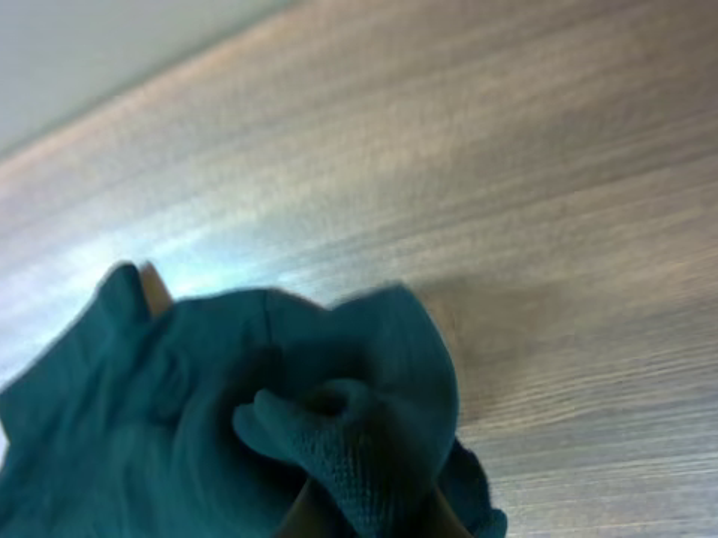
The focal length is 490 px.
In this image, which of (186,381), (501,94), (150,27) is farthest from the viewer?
(150,27)

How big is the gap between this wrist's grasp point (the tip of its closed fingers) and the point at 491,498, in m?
0.257

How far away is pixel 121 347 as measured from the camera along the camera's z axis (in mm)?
419

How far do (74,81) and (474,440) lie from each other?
1.555 feet

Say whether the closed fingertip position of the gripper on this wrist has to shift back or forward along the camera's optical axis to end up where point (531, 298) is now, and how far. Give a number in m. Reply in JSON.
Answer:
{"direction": "forward", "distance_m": 0.225}

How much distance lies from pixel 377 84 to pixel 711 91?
231 mm

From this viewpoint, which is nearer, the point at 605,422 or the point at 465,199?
the point at 605,422

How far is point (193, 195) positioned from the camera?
439 millimetres

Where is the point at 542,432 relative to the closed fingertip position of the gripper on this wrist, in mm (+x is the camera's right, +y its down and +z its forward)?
(114, 70, 211)

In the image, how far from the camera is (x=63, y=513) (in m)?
0.403

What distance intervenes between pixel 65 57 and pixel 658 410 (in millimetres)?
538

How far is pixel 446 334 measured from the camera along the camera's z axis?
1.107 ft

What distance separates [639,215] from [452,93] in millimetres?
159

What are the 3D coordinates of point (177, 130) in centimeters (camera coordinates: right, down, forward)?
(-16.9, -12.9, 45.8)

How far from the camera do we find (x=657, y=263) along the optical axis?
296 mm

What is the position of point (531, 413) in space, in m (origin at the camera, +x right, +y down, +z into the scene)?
(0.112, 0.093, 0.309)

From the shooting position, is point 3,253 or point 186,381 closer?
point 186,381

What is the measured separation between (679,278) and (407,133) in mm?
211

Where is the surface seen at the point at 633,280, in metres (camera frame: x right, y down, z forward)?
(0.174, 0.007, 0.299)

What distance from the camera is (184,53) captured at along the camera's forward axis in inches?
18.12

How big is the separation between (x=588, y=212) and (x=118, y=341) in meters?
0.386

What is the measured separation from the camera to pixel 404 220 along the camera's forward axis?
362 millimetres

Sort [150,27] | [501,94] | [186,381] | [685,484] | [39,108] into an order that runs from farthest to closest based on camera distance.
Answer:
1. [39,108]
2. [150,27]
3. [186,381]
4. [501,94]
5. [685,484]

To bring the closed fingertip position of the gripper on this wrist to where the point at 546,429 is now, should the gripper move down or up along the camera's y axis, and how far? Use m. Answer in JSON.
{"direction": "down", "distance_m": 0.068}

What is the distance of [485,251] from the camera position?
33.6cm

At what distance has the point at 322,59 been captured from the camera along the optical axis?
1.349ft

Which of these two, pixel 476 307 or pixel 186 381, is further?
pixel 186 381
